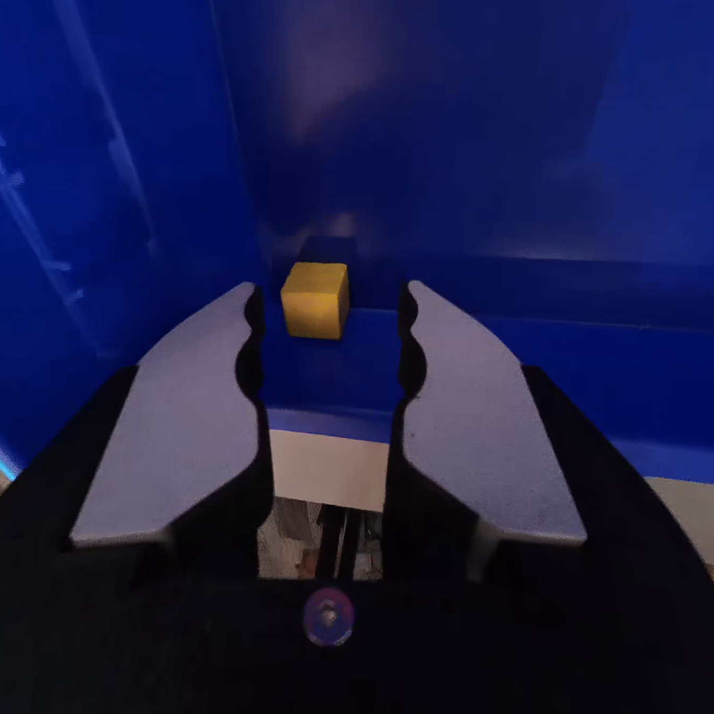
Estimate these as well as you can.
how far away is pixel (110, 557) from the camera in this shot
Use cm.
Pixel (110, 557) sits about 6.0 cm away.
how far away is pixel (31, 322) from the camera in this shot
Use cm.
Pixel (31, 322) sits about 7.4 cm away.
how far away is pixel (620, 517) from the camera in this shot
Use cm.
Pixel (620, 517) sits about 6.8 cm away.
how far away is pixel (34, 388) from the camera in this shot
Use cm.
Pixel (34, 388) sits about 7.8 cm away.
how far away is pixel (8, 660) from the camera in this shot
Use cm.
Pixel (8, 660) sits about 5.0 cm away.
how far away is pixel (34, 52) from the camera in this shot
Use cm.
Pixel (34, 52) sits about 6.4 cm away.
